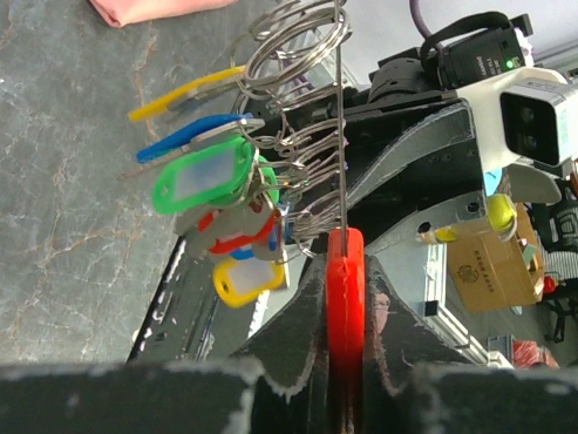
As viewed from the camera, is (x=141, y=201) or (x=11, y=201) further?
(x=141, y=201)

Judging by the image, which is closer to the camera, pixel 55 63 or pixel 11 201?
pixel 11 201

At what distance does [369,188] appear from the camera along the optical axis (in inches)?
10.19

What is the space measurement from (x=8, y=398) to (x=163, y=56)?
0.548 metres

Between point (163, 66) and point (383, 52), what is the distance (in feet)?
1.359

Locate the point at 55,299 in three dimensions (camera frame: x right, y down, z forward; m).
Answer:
(-0.173, 0.061, 0.407)

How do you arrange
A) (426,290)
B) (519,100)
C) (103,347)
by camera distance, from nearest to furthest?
(519,100), (103,347), (426,290)

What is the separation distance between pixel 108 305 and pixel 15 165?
129 mm

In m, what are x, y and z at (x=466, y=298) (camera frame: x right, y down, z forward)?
(1.111, 0.511, 3.083)

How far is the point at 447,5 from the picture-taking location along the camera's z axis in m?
0.721

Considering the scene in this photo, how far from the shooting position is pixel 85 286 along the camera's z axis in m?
0.426

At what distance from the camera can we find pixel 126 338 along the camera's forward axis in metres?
0.445

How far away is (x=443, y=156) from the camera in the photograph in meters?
0.286

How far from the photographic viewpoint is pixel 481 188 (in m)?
0.292

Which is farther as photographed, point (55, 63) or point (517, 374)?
point (55, 63)

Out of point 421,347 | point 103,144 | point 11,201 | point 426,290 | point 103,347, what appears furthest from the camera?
point 426,290

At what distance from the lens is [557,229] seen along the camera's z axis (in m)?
3.842

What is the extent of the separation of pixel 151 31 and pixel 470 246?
107.21 inches

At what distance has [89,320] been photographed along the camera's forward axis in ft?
1.391

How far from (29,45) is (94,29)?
67 mm

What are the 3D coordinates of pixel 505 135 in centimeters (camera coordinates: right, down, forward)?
(13.2, -5.0, 29.2)

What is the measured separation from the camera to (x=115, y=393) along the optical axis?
0.112 feet

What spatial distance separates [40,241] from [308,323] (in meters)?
0.368
